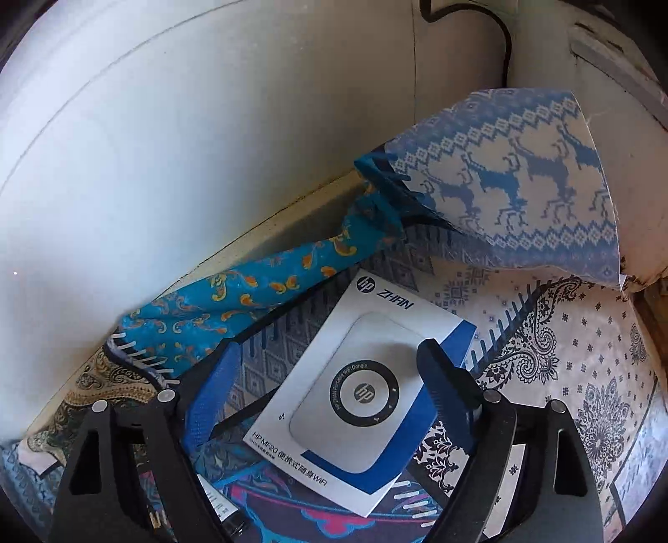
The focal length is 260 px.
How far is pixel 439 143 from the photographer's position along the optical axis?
0.289 feet

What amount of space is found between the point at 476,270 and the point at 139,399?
25.4 centimetres

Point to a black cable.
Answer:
[508,45]

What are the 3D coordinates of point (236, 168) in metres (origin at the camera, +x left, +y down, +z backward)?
(0.042, -0.050, -0.108)

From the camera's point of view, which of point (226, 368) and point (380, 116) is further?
point (380, 116)

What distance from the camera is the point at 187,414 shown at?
0.062 meters

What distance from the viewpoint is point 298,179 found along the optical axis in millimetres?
133

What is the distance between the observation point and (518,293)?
0.145 m

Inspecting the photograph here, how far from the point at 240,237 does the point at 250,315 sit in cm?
4.7

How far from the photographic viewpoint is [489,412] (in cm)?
6.0

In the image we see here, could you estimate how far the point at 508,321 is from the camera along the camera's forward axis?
0.453 feet

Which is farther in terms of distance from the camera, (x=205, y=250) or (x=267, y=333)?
(x=267, y=333)

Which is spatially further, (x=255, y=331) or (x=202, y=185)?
(x=255, y=331)

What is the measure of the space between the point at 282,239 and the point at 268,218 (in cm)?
1.5

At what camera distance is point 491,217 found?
8.7 cm

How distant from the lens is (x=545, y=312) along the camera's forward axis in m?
0.134

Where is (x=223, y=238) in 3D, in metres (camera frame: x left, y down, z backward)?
(0.057, -0.020, -0.132)

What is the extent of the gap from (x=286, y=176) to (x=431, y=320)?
10.8cm
